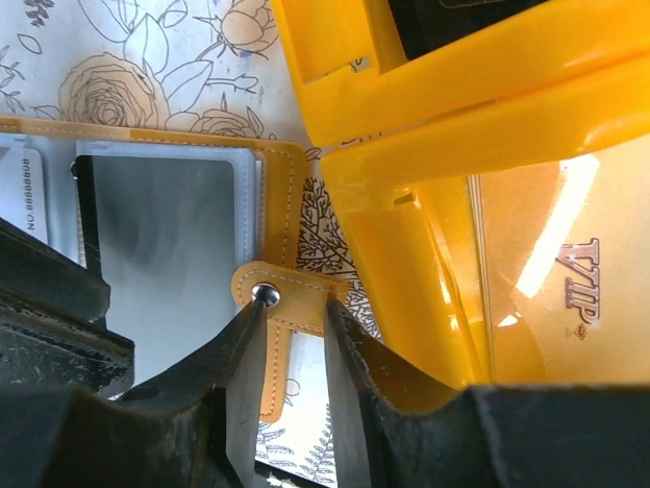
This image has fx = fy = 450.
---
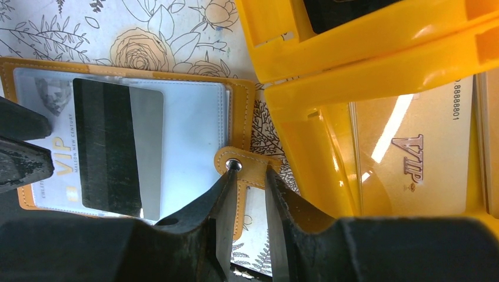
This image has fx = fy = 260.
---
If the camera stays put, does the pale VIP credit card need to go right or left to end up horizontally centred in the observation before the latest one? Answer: left
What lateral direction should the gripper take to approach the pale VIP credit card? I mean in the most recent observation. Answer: right
